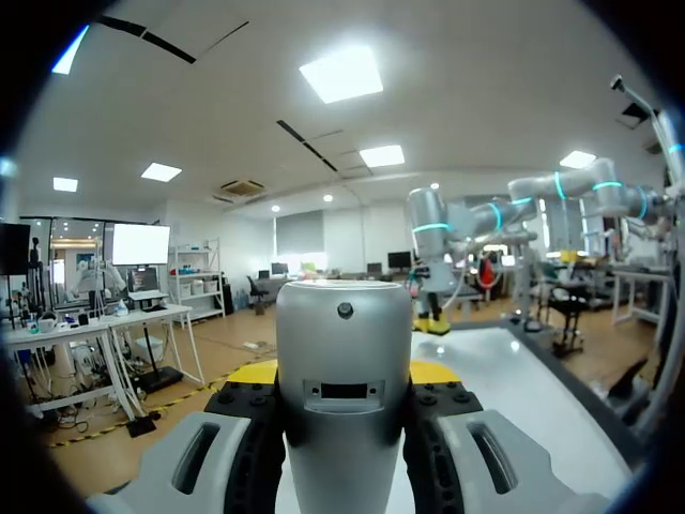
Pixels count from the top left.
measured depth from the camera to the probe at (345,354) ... 0.07 m
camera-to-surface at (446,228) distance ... 0.57 m
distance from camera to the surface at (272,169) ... 3.35 m
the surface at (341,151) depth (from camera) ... 3.01 m
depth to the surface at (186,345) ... 2.46 m
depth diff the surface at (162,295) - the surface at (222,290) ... -2.93 m
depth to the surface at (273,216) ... 5.78 m
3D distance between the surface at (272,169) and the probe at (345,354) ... 3.85 m
